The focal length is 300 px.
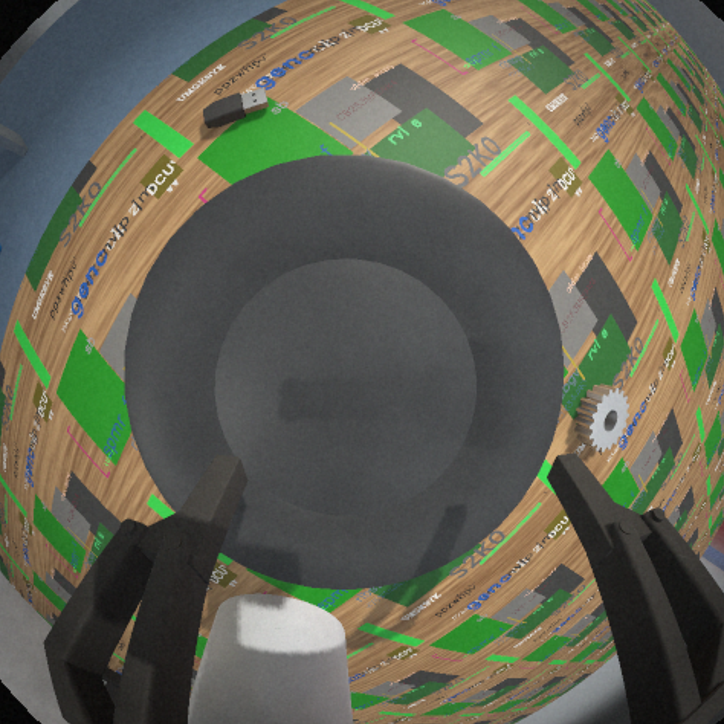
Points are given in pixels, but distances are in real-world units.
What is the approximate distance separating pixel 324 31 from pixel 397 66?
0.055 meters

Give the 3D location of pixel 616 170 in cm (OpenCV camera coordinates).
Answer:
(16.9, -13.3, 12.5)

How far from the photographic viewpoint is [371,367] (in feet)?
0.406

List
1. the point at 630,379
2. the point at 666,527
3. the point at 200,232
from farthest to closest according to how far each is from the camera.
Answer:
the point at 630,379
the point at 200,232
the point at 666,527

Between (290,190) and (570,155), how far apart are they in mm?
163

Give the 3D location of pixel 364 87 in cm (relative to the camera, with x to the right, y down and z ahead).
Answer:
(-0.1, -14.0, 11.1)

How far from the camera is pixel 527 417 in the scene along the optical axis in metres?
0.124

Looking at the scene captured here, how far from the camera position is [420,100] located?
0.114m

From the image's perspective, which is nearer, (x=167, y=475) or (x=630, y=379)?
(x=167, y=475)

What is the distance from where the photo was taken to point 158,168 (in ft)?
0.354

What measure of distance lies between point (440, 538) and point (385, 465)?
49 mm

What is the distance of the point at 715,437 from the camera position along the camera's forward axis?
16.8 cm

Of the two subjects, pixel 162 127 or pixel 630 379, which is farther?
pixel 630 379

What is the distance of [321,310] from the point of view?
12.0cm

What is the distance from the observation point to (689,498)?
0.174 m

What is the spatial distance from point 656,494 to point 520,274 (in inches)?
9.93

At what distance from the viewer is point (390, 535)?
0.129 metres
